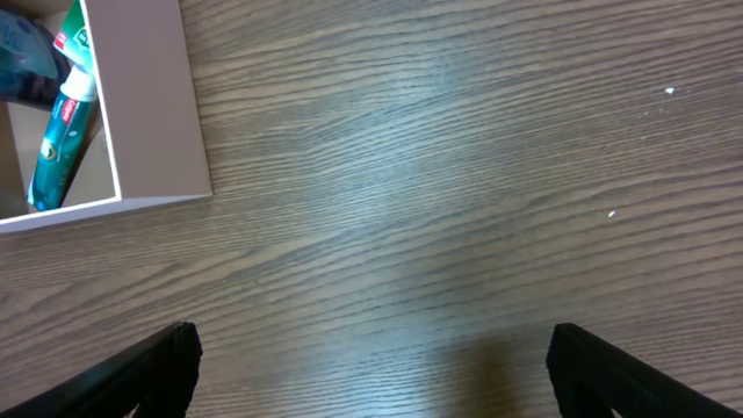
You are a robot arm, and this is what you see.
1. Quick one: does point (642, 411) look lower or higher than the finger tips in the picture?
lower
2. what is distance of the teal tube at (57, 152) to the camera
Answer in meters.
0.309 m
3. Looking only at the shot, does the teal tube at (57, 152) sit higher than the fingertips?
yes
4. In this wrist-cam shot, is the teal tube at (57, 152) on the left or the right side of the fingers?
left
